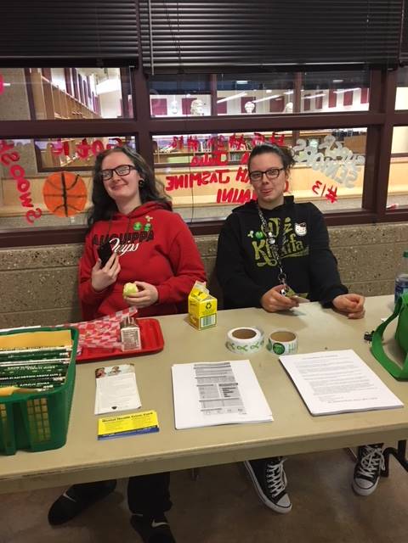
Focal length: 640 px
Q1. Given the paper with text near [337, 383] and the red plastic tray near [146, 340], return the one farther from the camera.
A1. red plastic tray

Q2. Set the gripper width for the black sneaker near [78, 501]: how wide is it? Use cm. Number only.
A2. 8.1

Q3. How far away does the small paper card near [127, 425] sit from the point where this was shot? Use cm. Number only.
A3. 134.2

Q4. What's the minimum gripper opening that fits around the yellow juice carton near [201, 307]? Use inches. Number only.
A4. 2.9

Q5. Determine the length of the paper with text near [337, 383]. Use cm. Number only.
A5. 29.2

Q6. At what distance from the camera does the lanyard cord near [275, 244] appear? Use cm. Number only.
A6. 208.8

